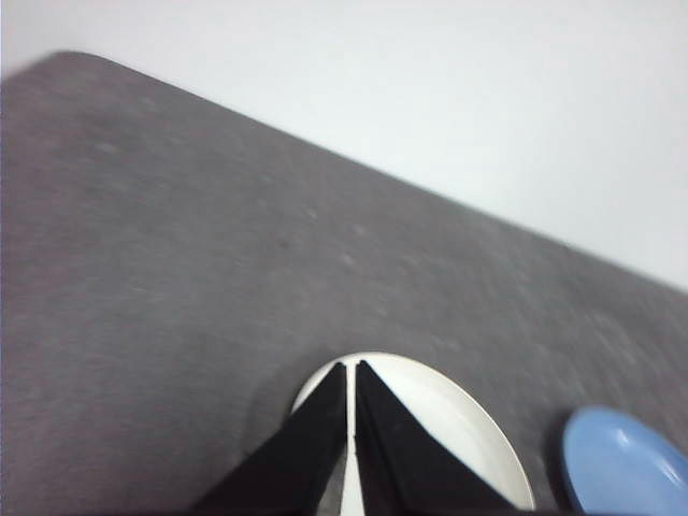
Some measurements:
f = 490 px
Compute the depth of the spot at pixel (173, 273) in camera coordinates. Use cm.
42.9 cm
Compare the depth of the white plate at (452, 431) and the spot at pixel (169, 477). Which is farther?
The white plate at (452, 431)
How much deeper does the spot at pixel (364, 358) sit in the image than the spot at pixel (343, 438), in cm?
31.1 cm
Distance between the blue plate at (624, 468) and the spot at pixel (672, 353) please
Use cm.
33.7 cm
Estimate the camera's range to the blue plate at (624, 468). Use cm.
48.7 cm
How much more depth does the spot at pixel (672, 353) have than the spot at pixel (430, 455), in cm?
66.1 cm
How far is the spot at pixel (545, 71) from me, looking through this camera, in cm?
70.1 cm
